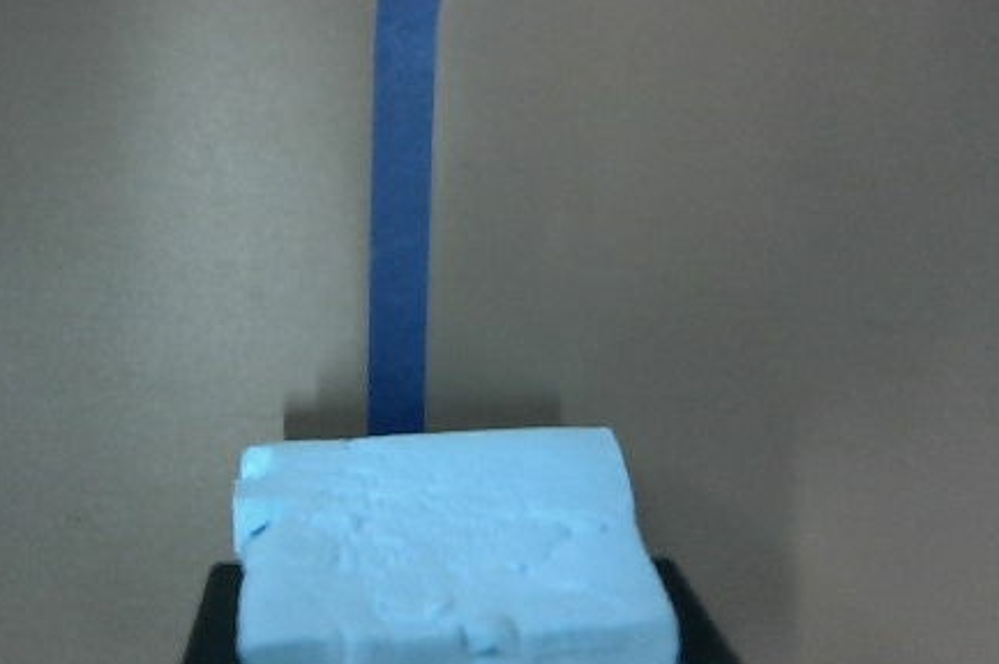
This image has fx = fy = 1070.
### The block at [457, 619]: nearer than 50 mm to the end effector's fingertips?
Yes

